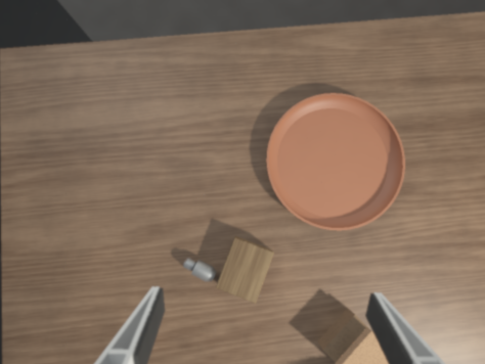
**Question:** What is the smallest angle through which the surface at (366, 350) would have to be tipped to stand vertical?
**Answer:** 64 degrees

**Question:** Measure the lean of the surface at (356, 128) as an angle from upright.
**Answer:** 90 degrees

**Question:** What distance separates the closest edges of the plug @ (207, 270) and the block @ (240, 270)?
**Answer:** 0.6 cm

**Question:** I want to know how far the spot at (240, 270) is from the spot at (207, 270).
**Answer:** 4.1 cm

